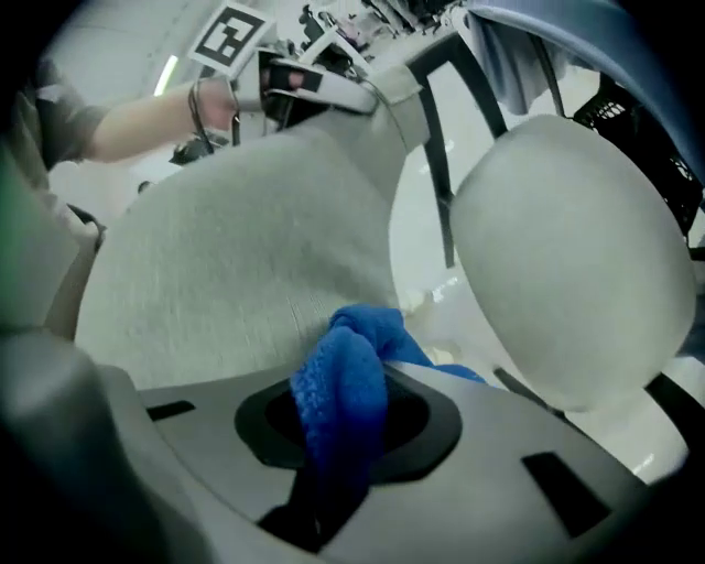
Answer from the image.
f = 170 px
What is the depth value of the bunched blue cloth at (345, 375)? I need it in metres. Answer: 0.074 m
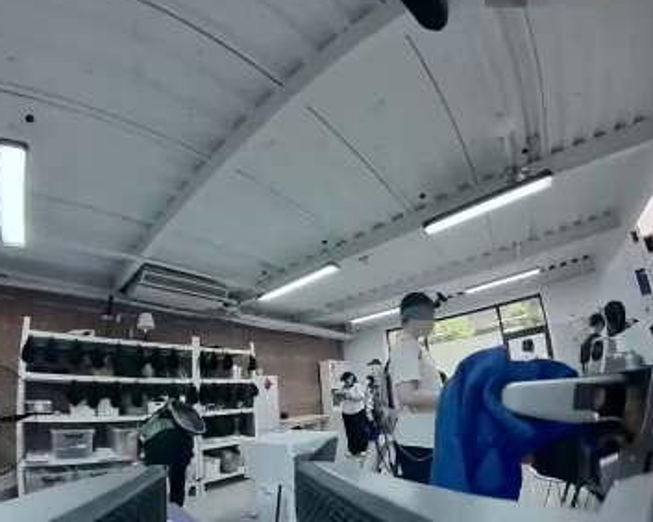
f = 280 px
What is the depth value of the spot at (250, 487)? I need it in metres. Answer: 2.609 m
